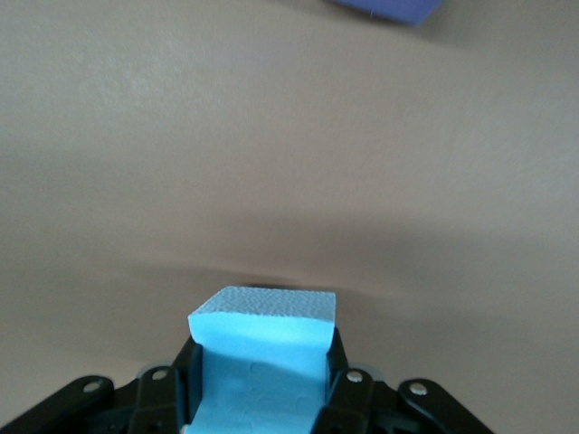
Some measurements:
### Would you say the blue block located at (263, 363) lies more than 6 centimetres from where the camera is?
Yes

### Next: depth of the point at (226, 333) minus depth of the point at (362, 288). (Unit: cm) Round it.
-8

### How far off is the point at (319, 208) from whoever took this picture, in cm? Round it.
21

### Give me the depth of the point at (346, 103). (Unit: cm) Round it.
20

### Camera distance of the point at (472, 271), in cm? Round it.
22

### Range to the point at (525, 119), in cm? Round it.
20

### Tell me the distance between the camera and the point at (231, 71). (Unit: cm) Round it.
19

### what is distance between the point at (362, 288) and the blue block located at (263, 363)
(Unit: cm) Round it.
10

